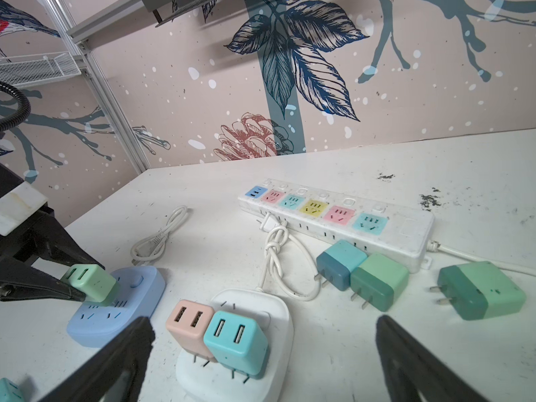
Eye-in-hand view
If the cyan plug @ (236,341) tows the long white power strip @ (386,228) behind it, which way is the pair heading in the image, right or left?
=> left
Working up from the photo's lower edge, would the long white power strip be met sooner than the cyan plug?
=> no
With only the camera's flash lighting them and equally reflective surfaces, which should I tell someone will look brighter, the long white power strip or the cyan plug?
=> the cyan plug
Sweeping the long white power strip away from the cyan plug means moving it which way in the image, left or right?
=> right
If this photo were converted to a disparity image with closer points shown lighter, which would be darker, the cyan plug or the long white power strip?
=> the long white power strip
